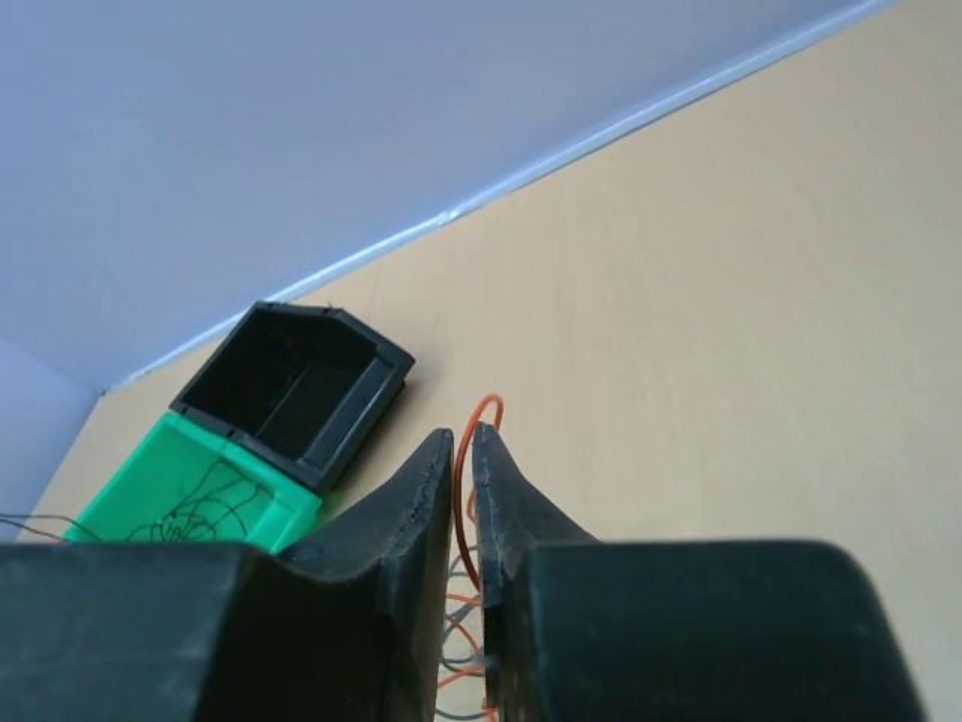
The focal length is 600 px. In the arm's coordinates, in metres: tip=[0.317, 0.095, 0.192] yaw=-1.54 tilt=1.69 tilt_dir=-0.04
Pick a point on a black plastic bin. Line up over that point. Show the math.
Black plastic bin: at (298, 384)
Spot straight below the gripper: (689, 667)
Error right in the image ≈ -0.286 m
Error up in the image ≈ 0.303 m
Image right, in the arm's axes = (cos(yaw), sin(yaw)) = (cos(-1.54), sin(-1.54)) = (0.031, -1.000)
Image up, in the arm's axes = (-sin(yaw), cos(yaw)) = (1.000, 0.031)
Move = error right × image right + error up × image up = -0.286 × (0.031, -1.000) + 0.303 × (1.000, 0.031) = (0.294, 0.295) m
Goal = tip + move = (0.317, 0.095) + (0.294, 0.295) = (0.611, 0.390) m
Length of the move = √(0.294² + 0.295²) = 0.416 m
Lined up before the move (within 0.02 m)? 0.416 ≥ 0.02, so no
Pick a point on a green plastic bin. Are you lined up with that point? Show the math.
Green plastic bin: at (188, 485)
Spot straight below the gripper: (689, 667)
Error right in the image ≈ -0.358 m
Error up in the image ≈ 0.202 m
Image right, in the arm's axes = (cos(yaw), sin(yaw)) = (cos(-1.54), sin(-1.54)) = (0.031, -1.000)
Image up, in the arm's axes = (-sin(yaw), cos(yaw)) = (1.000, 0.031)
Move = error right × image right + error up × image up = -0.358 × (0.031, -1.000) + 0.202 × (1.000, 0.031) = (0.191, 0.364) m
Goal = tip + move = (0.317, 0.095) + (0.191, 0.364) = (0.508, 0.459) m
Length of the move = √(0.191² + 0.364²) = 0.411 m
Lined up (within 0.02 m)? 0.411 ≥ 0.02, so no
